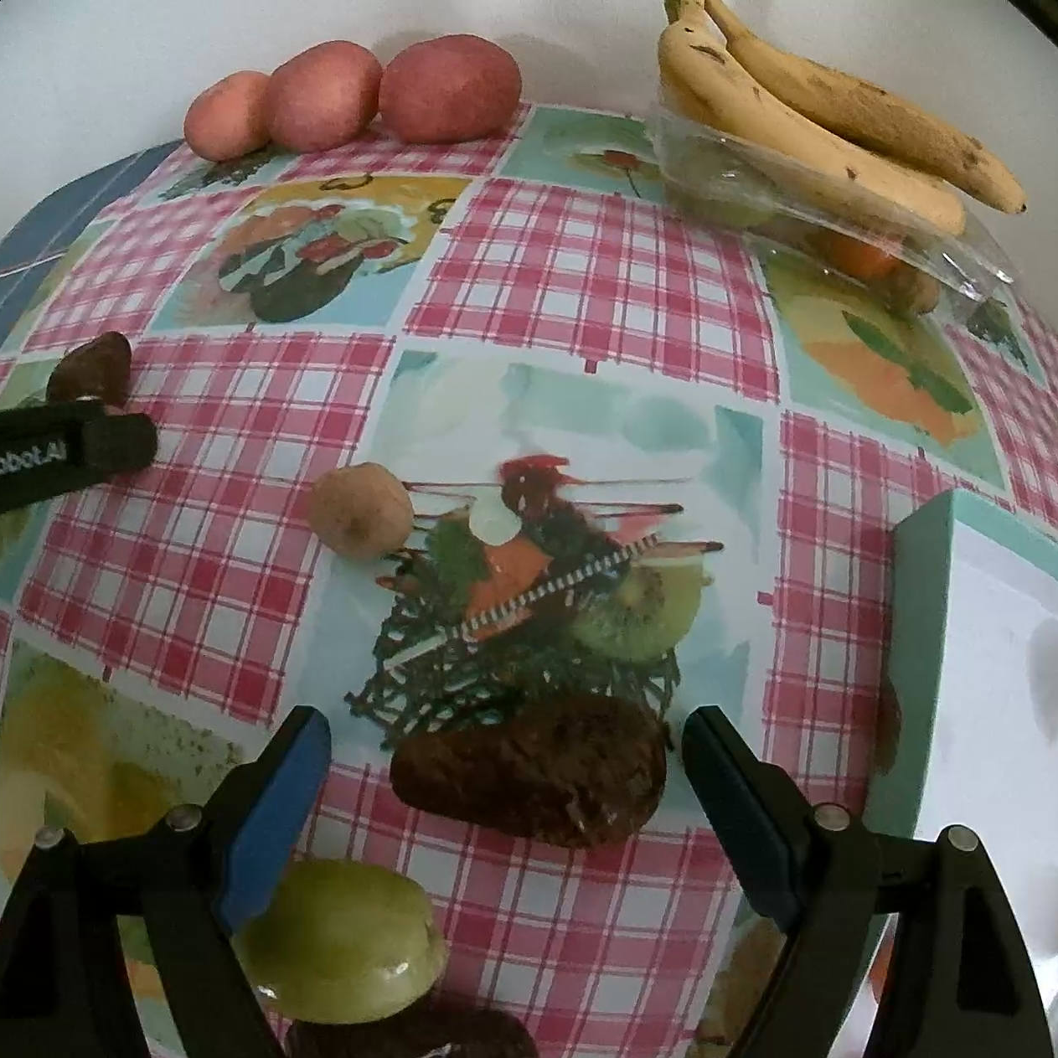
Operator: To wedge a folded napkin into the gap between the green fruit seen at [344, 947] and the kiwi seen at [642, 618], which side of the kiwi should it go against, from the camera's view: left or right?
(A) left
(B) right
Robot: A
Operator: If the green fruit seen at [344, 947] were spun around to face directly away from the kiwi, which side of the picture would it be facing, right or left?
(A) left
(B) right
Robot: A
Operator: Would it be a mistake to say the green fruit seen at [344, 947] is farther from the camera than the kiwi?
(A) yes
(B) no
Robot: A
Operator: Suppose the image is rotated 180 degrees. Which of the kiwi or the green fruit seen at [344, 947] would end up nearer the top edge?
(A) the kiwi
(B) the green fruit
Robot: B
